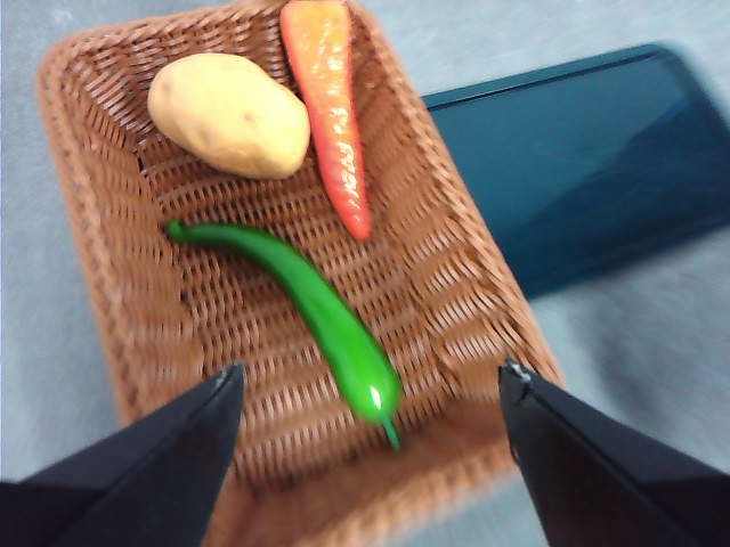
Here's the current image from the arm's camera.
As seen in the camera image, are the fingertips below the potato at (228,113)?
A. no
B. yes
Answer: B.
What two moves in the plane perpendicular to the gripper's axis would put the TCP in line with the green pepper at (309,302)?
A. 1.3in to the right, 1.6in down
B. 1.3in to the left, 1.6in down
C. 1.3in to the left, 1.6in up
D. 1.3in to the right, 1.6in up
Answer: B.
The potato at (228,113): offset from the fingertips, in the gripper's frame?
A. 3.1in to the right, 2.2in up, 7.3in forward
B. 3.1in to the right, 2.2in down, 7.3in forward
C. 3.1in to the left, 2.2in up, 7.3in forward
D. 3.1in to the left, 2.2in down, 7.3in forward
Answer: C.
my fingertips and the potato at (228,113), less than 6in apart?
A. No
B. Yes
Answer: A.
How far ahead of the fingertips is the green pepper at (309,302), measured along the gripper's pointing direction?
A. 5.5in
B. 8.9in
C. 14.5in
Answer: A.
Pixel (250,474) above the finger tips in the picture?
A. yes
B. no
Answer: B.
